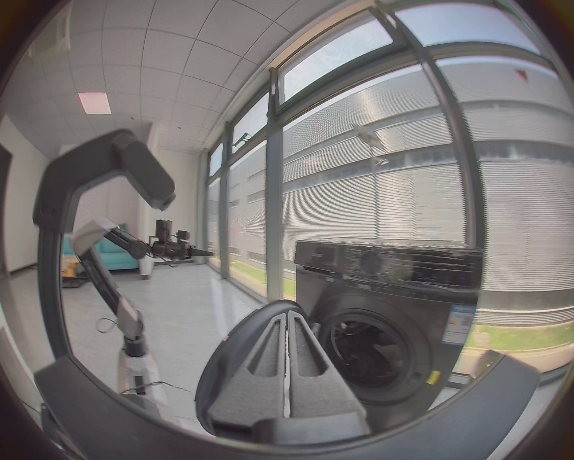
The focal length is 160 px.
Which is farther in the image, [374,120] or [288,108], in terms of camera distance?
[288,108]

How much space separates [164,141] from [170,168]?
730 millimetres

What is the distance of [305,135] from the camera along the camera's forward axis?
1.36m

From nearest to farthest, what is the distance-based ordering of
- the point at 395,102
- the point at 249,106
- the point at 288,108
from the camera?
the point at 395,102
the point at 288,108
the point at 249,106

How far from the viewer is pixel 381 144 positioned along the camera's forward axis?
34.06 inches

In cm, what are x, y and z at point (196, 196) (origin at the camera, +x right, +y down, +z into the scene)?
(-242.1, -89.1, 385.5)

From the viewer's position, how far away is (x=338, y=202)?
3.660 ft

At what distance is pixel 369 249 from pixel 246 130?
249.7cm

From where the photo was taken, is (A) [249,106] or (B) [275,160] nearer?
(B) [275,160]

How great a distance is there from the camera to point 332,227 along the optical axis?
1143mm

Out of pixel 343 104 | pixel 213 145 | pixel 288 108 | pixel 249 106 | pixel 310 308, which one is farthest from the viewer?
pixel 213 145

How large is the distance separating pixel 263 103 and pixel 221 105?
0.98m

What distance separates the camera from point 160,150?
3.16 meters

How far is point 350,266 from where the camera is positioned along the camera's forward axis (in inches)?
17.47

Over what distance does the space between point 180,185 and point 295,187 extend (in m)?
3.63

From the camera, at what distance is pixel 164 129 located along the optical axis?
8.153ft

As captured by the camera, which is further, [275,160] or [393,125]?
[275,160]

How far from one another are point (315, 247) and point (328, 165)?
886mm

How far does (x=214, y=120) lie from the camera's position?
2581 millimetres

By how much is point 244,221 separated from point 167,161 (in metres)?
3.16

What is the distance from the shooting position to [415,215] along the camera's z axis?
73.3cm

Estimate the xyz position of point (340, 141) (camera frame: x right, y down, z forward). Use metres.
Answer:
(0.412, -0.682, 1.097)

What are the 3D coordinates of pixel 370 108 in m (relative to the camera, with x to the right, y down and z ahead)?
(0.601, -0.873, 0.888)
